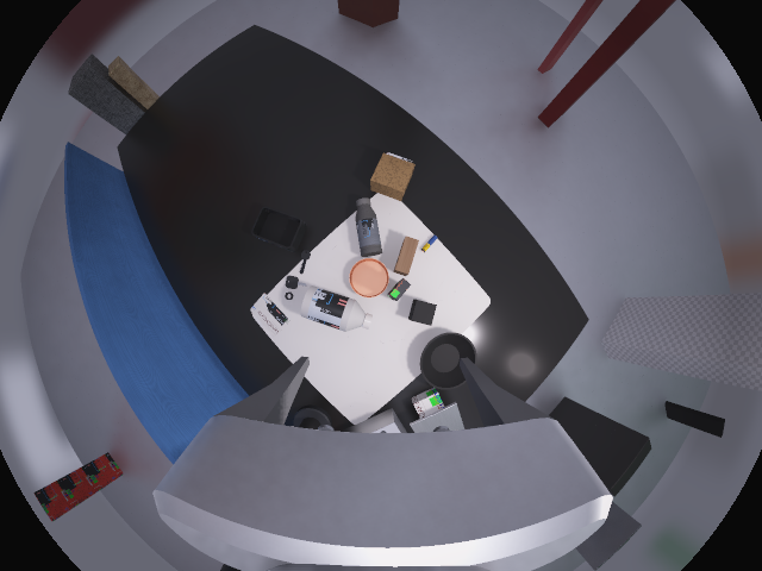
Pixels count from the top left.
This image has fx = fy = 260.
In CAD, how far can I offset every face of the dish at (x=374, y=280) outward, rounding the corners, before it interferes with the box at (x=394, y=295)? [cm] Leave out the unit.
1
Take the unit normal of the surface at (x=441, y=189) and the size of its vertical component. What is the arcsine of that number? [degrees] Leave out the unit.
90
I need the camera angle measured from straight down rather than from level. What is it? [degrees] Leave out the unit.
3
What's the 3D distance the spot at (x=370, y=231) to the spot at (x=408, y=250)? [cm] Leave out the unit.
8
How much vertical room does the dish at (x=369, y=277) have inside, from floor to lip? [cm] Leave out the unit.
2
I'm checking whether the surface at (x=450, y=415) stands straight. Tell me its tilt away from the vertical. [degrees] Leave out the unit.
64
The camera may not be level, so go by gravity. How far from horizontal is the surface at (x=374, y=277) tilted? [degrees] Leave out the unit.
0
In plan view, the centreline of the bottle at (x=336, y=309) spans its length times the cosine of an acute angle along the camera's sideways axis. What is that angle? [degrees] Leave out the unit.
18
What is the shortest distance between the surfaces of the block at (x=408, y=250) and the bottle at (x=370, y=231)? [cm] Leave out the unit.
3
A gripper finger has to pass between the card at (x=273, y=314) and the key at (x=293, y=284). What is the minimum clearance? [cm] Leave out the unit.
5
